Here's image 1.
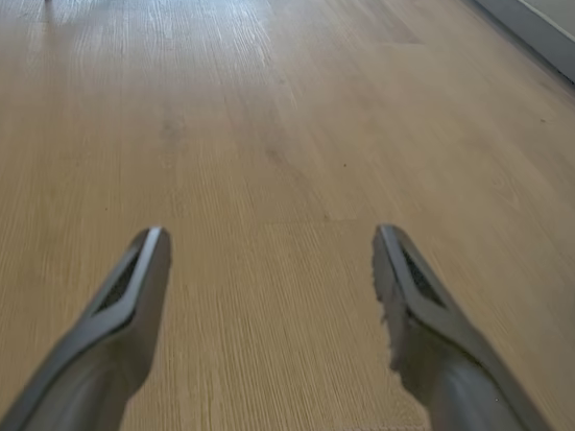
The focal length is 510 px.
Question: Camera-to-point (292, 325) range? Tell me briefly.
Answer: In camera coordinates, point (292, 325) has a depth of 614 mm.

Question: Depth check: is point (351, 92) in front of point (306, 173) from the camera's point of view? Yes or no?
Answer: No.

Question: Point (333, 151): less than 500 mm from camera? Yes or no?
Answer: No.

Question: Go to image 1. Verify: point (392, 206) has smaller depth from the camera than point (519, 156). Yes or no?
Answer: Yes.

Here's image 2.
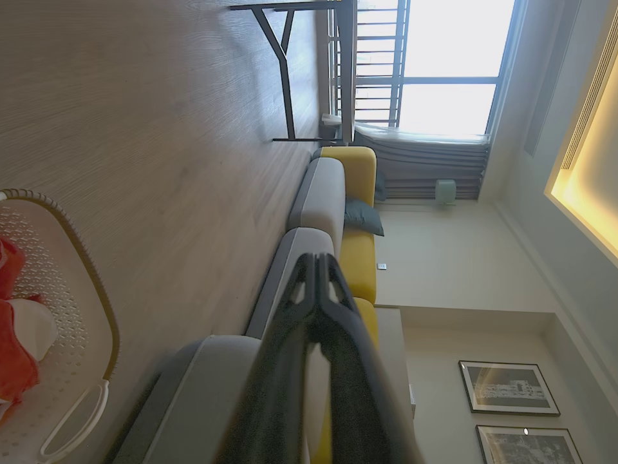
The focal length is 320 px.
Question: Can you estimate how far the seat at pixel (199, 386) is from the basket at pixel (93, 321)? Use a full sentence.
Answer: distance from the basket at pixel (93, 321) to the seat at pixel (199, 386) is roughly 325 mm

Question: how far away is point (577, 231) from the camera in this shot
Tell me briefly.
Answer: The picture puts point (577, 231) at a depth of 2558 mm.

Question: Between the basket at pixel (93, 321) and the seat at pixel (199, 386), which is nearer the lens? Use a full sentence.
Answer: The nearer to the camera, of the seat at pixel (199, 386) and the basket at pixel (93, 321), is the basket.

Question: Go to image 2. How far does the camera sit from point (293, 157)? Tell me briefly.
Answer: From the lens, point (293, 157) is about 2337 mm away.

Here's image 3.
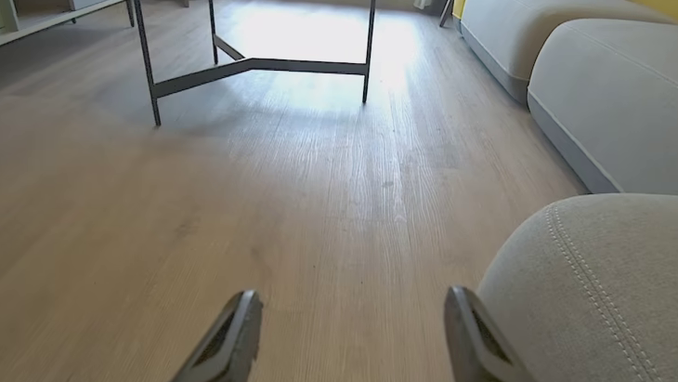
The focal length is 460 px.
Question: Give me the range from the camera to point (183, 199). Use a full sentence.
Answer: Seen from the camera, point (183, 199) lies at a depth of 1042 mm.

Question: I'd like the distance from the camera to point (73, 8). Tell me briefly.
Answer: Along the camera's viewing axis, point (73, 8) is 1912 mm out.

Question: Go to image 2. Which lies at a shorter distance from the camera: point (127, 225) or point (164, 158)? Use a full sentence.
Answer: Between point (164, 158) and point (127, 225), the nearer to the camera turns out to be point (127, 225).

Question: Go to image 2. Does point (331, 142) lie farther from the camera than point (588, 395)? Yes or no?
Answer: Yes.

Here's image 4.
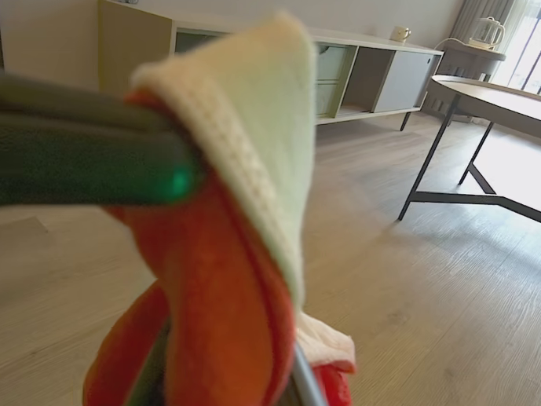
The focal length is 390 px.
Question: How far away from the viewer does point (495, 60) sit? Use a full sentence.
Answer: Judging by eye, point (495, 60) is 3012 mm from the camera.

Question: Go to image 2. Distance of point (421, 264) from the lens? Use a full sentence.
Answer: From where the picture was taken, point (421, 264) is about 3094 mm away.

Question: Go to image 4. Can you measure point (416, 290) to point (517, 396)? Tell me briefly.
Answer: From point (416, 290) to point (517, 396) it is 327 mm.

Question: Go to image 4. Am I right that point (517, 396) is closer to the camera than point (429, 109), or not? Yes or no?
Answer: Yes.

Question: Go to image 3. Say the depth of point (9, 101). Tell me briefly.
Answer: The depth of point (9, 101) is 1532 mm.

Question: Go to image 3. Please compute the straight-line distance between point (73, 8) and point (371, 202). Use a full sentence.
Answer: The vector from point (73, 8) to point (371, 202) has a length of 1615 mm.

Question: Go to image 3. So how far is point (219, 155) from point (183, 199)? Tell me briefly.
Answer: The estimated distance from point (183, 199) to point (219, 155) is 236 mm.

